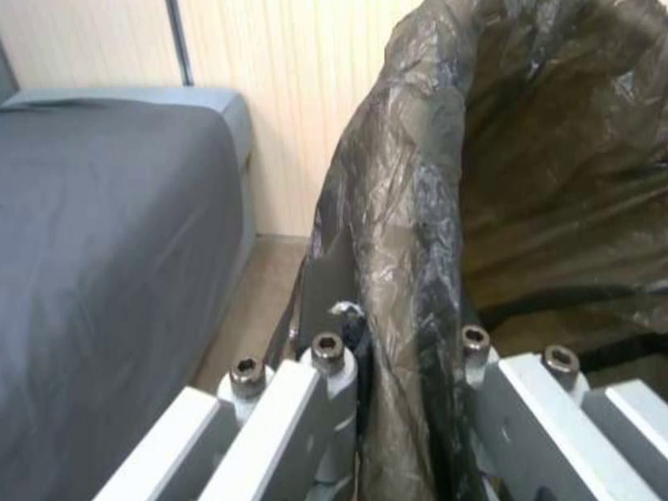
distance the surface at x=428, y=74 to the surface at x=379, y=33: 67.5 centimeters
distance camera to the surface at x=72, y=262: 41.6 centimeters
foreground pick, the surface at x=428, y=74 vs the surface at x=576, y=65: The surface at x=428, y=74
